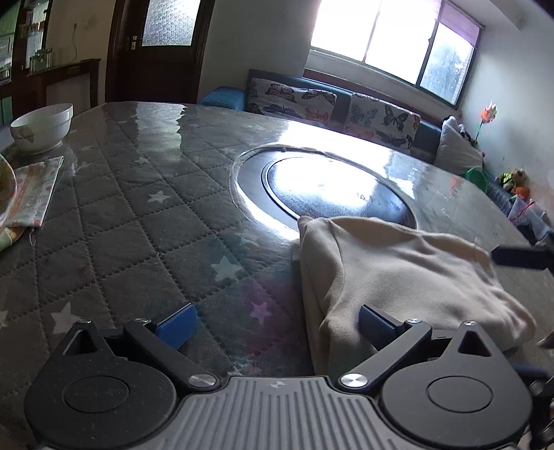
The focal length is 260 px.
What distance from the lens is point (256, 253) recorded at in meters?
0.213

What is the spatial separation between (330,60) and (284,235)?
2.587 metres

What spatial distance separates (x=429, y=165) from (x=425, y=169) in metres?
0.084

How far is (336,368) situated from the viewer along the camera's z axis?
12.3 cm

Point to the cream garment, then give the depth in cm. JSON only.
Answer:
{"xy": [399, 277], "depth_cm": 19.0}

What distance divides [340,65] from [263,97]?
1194 mm

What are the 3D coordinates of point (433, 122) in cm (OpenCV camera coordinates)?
(173.9, -117.5, 237.1)

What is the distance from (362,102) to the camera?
5.613 feet

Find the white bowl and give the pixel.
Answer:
(43, 127)

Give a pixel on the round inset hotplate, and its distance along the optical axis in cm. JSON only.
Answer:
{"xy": [332, 185], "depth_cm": 36.5}

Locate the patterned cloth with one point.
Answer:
[29, 191]

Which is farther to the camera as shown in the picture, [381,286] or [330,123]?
[330,123]

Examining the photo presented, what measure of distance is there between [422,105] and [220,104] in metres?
2.405

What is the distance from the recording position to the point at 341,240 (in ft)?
0.696

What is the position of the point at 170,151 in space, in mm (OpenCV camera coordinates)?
(-150, -105, 336)

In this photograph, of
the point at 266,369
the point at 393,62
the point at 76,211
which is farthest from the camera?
the point at 393,62

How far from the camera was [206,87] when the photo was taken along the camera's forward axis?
1751 millimetres

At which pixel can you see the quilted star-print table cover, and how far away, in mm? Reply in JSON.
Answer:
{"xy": [118, 225], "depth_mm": 200}

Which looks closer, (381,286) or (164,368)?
(164,368)

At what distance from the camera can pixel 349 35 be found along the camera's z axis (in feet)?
6.842

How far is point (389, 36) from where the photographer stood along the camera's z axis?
6.736ft

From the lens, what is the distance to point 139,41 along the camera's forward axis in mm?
1623
